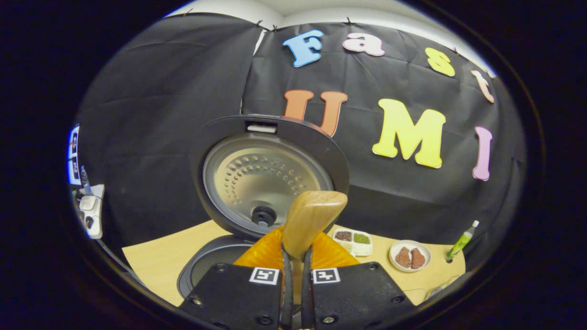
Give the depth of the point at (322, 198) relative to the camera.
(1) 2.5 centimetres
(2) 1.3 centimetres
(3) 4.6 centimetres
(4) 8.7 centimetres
4
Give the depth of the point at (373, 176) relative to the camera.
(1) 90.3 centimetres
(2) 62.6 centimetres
2
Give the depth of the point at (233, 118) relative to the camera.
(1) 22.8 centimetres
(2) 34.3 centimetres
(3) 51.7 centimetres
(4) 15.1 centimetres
4
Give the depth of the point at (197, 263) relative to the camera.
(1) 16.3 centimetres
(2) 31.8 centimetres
1
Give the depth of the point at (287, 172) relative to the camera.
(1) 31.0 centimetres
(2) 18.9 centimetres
2
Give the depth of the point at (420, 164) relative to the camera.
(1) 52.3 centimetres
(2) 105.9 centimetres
1
